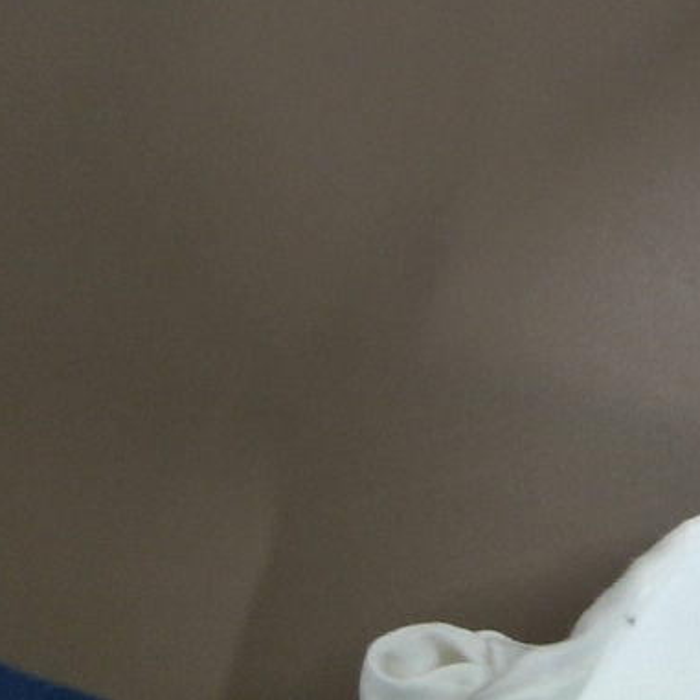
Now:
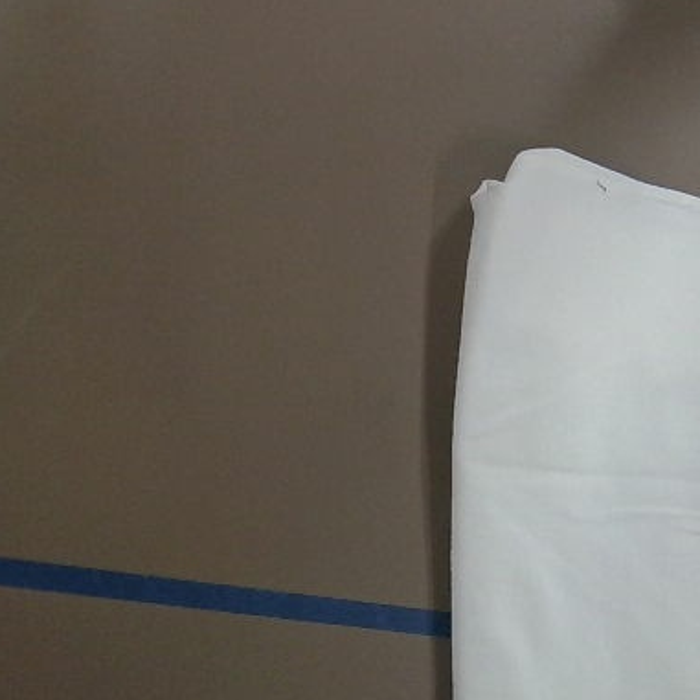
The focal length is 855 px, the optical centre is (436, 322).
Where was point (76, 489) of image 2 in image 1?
out of view
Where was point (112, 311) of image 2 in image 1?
out of view
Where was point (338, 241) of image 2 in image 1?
[287, 158]
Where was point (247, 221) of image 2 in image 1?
[158, 106]
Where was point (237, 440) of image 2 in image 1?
[59, 420]
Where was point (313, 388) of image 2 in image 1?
[194, 364]
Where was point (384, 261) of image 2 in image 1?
[349, 198]
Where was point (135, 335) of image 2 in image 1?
out of view
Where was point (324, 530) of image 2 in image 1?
[157, 583]
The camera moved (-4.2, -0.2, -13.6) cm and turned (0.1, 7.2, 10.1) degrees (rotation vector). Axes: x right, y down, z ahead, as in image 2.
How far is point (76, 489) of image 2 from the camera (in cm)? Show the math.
In image 1: out of view, so can't triangulate
Estimated depth ≈ 33.2 cm
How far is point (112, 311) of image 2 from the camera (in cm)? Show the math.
In image 1: out of view, so can't triangulate
Estimated depth ≈ 35.6 cm
